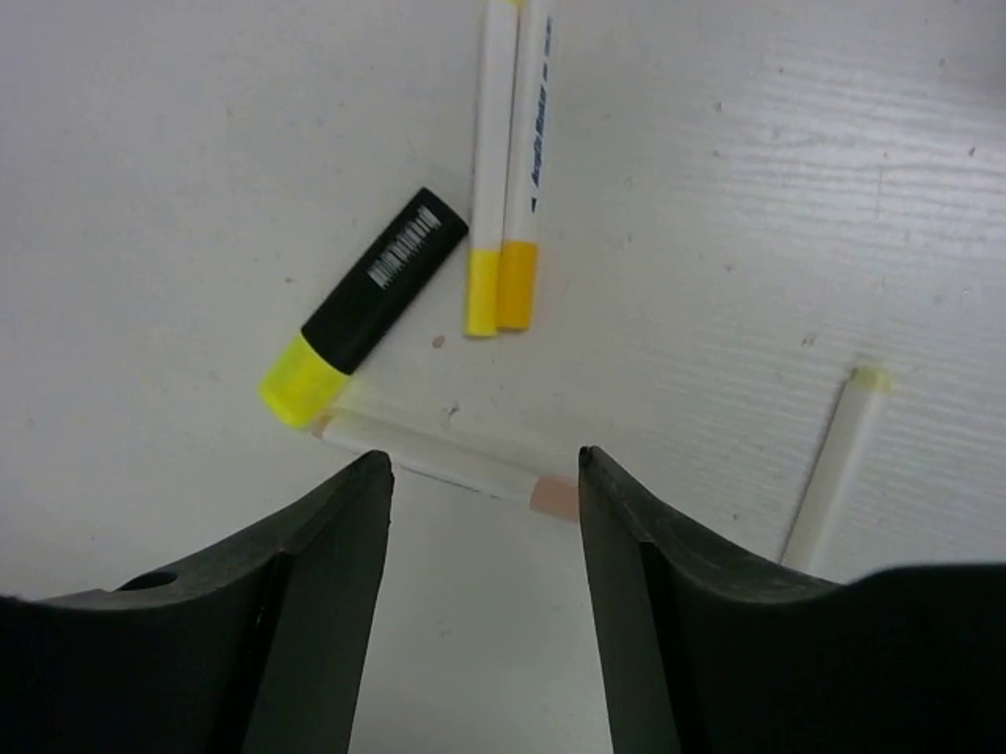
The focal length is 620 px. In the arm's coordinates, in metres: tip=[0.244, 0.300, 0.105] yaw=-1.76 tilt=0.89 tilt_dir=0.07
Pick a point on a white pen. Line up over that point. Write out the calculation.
White pen: pixel (497, 62)
Where the gripper would land: (558, 428)
Offset right in the image ~ -0.018 m
Offset up in the image ~ 0.130 m
Image right, in the arm's axes = (cos(yaw), sin(yaw)) = (cos(-1.76), sin(-1.76)) = (-0.188, -0.982)
Image up, in the arm's axes = (-sin(yaw), cos(yaw)) = (0.982, -0.188)
Move = offset right * image right + offset up * image up = -0.018 * (-0.188, -0.982) + 0.130 * (0.982, -0.188) = (0.131, -0.007) m
Target = tip + move = (0.244, 0.300) + (0.131, -0.007) = (0.375, 0.293) m
Length of the move = sqrt(0.131**2 + (-0.007)**2) = 0.131 m
Already lined up (within 0.02 m)? 0.131 >= 0.02, so no
